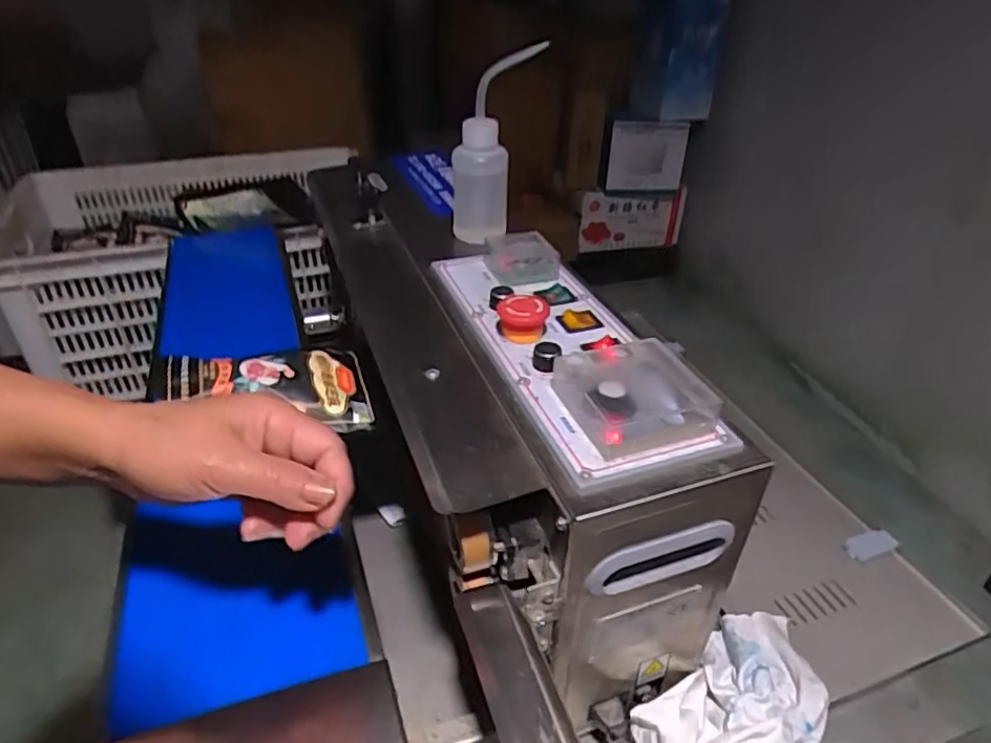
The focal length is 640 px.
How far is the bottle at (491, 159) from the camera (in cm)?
57.3
